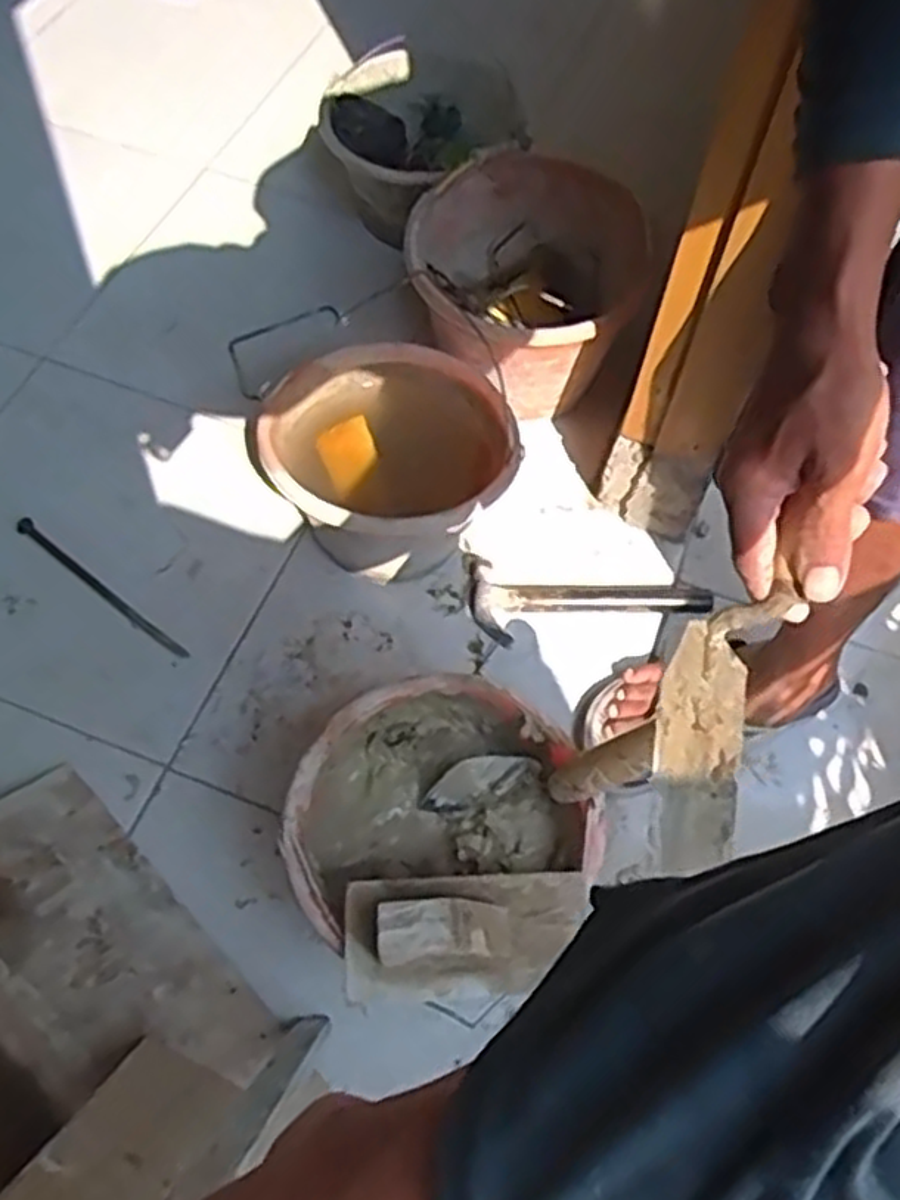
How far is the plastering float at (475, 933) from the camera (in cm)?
67.2
